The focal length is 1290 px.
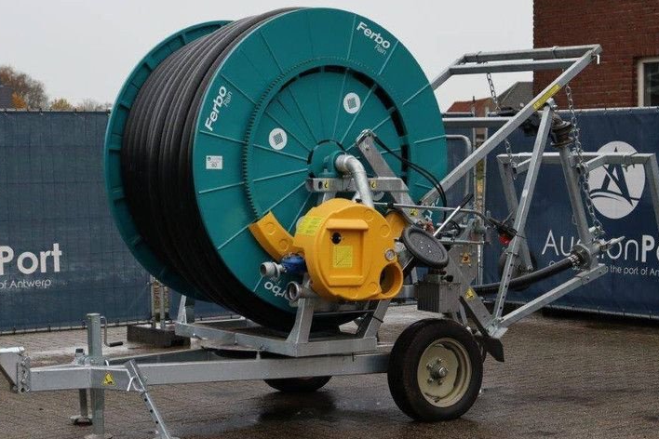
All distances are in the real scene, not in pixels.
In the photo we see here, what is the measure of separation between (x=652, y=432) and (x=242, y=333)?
291 cm

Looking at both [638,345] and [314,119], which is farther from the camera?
[638,345]

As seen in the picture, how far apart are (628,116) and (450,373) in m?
5.90

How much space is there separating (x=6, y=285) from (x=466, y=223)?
5.63 m

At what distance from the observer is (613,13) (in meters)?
18.0

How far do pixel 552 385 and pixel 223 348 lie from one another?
296cm

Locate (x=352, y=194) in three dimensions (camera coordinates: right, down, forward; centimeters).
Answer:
(16, -18, 915)

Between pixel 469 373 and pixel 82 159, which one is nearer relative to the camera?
pixel 469 373

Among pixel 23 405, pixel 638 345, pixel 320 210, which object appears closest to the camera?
pixel 320 210

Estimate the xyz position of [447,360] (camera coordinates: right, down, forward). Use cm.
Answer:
(84, 101, 917)

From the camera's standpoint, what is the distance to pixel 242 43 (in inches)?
339

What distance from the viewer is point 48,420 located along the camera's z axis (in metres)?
9.35

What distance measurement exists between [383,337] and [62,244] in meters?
3.58

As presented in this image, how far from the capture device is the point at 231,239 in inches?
338

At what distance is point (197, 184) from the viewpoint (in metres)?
8.45

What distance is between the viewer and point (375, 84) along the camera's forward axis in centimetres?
929

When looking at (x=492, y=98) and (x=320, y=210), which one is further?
(x=492, y=98)

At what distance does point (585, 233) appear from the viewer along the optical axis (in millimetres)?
10978

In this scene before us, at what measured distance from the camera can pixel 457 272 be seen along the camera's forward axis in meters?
9.39

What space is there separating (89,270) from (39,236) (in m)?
0.66

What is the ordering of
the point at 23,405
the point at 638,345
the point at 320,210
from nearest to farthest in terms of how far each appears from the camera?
1. the point at 320,210
2. the point at 23,405
3. the point at 638,345

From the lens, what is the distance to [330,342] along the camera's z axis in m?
8.81

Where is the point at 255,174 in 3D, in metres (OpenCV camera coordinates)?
(-0.50, -0.31, 8.74)
